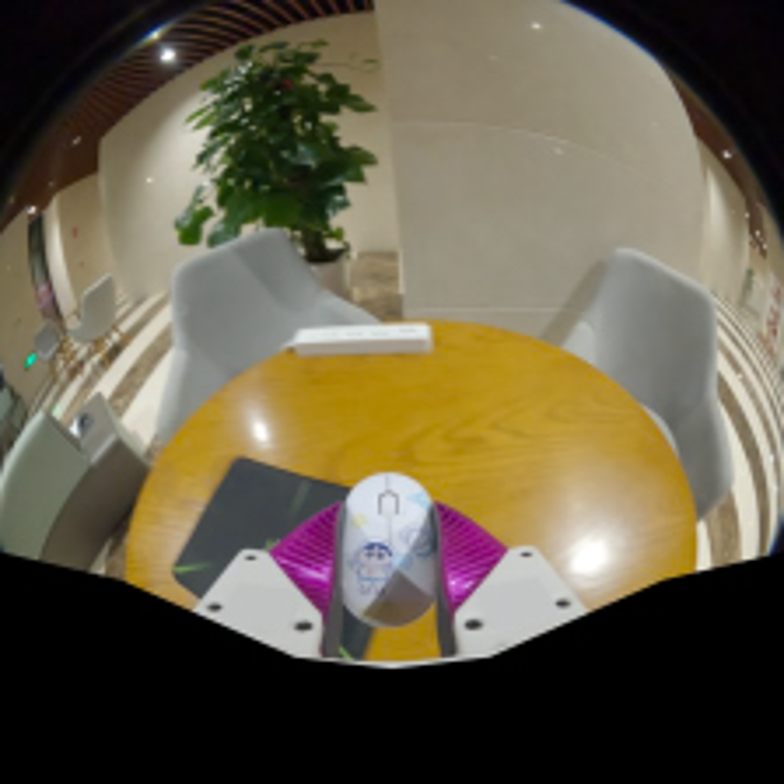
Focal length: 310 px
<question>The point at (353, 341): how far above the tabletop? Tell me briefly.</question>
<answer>Its height is 2.4 centimeters.</answer>
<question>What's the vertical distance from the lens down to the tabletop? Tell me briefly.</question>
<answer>The camera is at 31.1 centimeters.</answer>
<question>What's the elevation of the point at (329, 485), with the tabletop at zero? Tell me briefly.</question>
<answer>It's 0.0 centimeters up.</answer>
